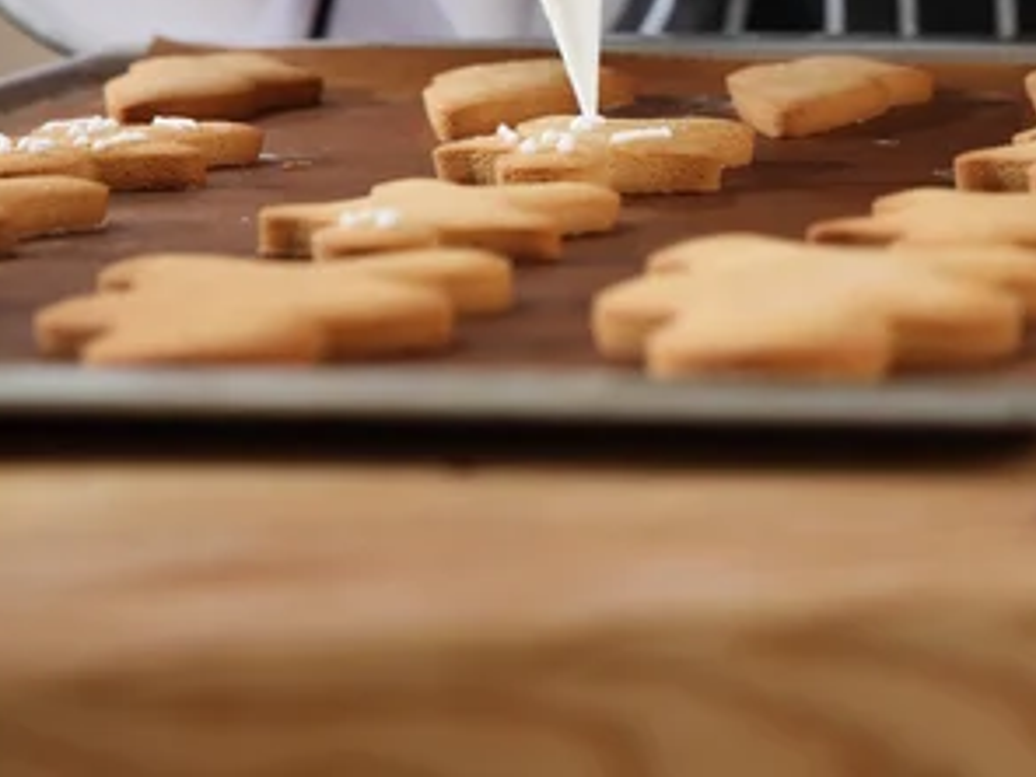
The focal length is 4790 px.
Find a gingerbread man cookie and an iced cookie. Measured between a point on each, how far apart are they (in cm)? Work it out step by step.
Gingerbread man cookie: pixel (250, 313), depth ≈ 87.6 cm
Iced cookie: pixel (442, 222), depth ≈ 95.8 cm
Offset in the image plane ≈ 2.9 cm
Depth offset = 95.8 − 87.6 = 8.2 cm
Straight-line distance = √(offset in the image plane² + depth offset²) = √(2.9² + 8.2²) = 8.7 cm
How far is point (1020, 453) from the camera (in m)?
0.83
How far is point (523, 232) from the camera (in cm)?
95.4
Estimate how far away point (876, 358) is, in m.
0.84
